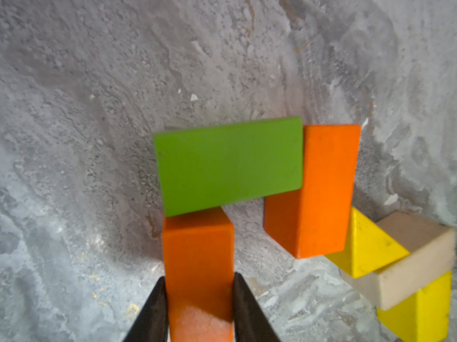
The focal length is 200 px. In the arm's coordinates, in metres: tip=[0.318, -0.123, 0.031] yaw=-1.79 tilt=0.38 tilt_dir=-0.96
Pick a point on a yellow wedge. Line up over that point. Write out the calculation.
Yellow wedge: pixel (364, 244)
Spot straight below the gripper: (200, 282)
Gap right in the image ≈ 0.086 m
Gap up in the image ≈ 0.013 m
Image right, in the arm's axes = (cos(yaw), sin(yaw)) = (cos(-1.79), sin(-1.79)) = (-0.217, -0.976)
Image up, in the arm's axes = (-sin(yaw), cos(yaw)) = (0.976, -0.217)
Move = gap right × image right + gap up × image up = 0.086 × (-0.217, -0.976) + 0.013 × (0.976, -0.217) = (-0.006, -0.087) m
Goal = tip + move = (0.318, -0.123) + (-0.006, -0.087) = (0.312, -0.210) m
Distance to move = √((-0.006)² + (-0.087)²) = 0.087 m
Lined up to begin with (within 0.02 m)? 0.087 ≥ 0.02, so no
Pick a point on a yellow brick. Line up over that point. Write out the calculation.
Yellow brick: pixel (418, 310)
Spot straight below the gripper: (200, 282)
Gap right in the image ≈ 0.144 m
Gap up in the image ≈ -0.041 m
Image right, in the arm's axes = (cos(yaw), sin(yaw)) = (cos(-1.79), sin(-1.79)) = (-0.217, -0.976)
Image up, in the arm's axes = (-sin(yaw), cos(yaw)) = (0.976, -0.217)
Move = gap right × image right + gap up × image up = 0.144 × (-0.217, -0.976) + (-0.041) × (0.976, -0.217) = (-0.071, -0.132) m
Goal = tip + move = (0.318, -0.123) + (-0.071, -0.132) = (0.247, -0.255) m
Distance to move = √((-0.071)² + (-0.132)²) = 0.150 m
Lined up to begin with (within 0.02 m)? 0.150 ≥ 0.02, so no
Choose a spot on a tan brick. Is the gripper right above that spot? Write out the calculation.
Tan brick: pixel (411, 258)
Spot straight below the gripper: (200, 282)
Gap right in the image ≈ 0.123 m
Gap up in the image ≈ 0.000 m
Image right, in the arm's axes = (cos(yaw), sin(yaw)) = (cos(-1.79), sin(-1.79)) = (-0.217, -0.976)
Image up, in the arm's axes = (-sin(yaw), cos(yaw)) = (0.976, -0.217)
Move = gap right × image right + gap up × image up = 0.123 × (-0.217, -0.976) + 0.000 × (0.976, -0.217) = (-0.027, -0.120) m
Goal = tip + move = (0.318, -0.123) + (-0.027, -0.120) = (0.291, -0.243) m
Distance to move = √((-0.027)² + (-0.120)²) = 0.123 m
Lined up (within 0.02 m)? 0.123 ≥ 0.02, so no
